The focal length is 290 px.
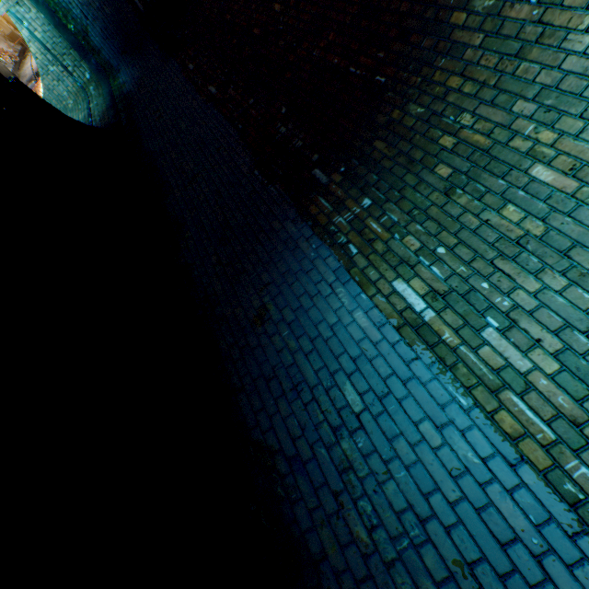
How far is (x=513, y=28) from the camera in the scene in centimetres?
203

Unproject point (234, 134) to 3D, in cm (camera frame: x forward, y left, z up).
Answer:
(406, 83, 220)

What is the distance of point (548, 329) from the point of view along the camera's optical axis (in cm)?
166

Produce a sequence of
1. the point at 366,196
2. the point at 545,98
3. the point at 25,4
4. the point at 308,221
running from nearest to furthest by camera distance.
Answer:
the point at 545,98
the point at 366,196
the point at 308,221
the point at 25,4

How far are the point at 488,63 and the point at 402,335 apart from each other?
82.4 inches

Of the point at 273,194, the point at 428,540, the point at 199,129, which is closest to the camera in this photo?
the point at 428,540

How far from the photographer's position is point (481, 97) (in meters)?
2.18

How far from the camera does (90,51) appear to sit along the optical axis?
25.8 feet

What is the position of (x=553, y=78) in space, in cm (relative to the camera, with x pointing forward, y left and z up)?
(187, -164, 137)

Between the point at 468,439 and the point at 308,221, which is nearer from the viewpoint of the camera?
the point at 468,439

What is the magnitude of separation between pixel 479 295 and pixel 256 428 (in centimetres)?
179

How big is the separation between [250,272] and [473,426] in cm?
209

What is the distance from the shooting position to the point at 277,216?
3020mm

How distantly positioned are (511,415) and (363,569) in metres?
1.15

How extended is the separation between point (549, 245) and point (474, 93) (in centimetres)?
131

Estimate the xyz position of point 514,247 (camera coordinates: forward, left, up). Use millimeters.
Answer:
(1883, -1409, 303)

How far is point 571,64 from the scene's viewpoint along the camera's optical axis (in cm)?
180

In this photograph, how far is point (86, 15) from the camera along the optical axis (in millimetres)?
7434

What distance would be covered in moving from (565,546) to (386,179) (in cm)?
252

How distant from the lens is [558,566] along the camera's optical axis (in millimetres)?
1319

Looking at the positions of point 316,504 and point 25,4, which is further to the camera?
point 25,4

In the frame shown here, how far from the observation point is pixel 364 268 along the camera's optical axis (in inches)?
92.4

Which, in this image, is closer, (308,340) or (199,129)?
(308,340)
